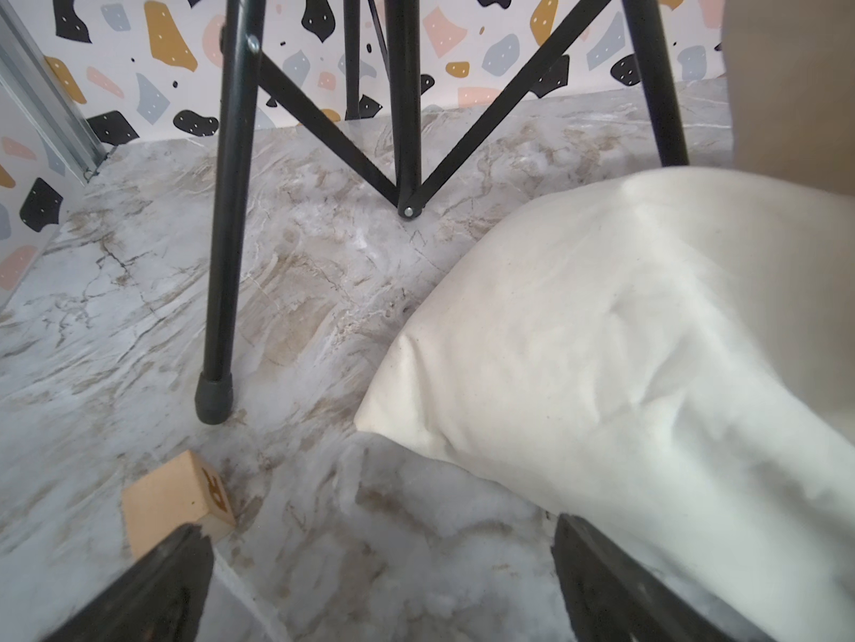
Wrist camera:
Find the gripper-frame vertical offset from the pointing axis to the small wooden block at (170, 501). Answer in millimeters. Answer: down by 36
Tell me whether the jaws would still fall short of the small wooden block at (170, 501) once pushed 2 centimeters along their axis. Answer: yes
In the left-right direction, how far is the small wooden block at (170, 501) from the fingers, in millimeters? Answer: left by 87
